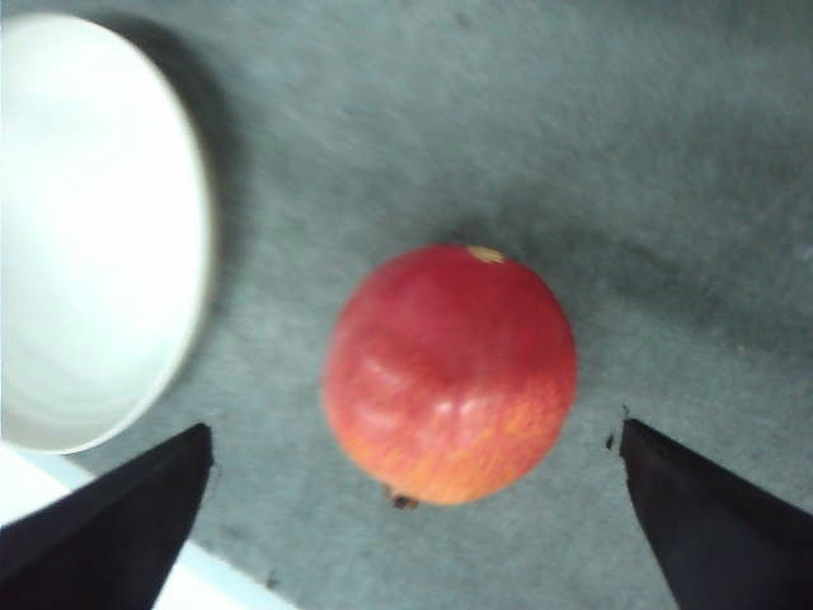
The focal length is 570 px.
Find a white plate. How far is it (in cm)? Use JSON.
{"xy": [108, 206], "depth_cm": 27.3}
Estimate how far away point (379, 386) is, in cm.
15.2
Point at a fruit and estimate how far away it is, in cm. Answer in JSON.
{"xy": [450, 378], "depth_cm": 14.7}
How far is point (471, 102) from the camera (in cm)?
21.6
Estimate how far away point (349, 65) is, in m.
0.233
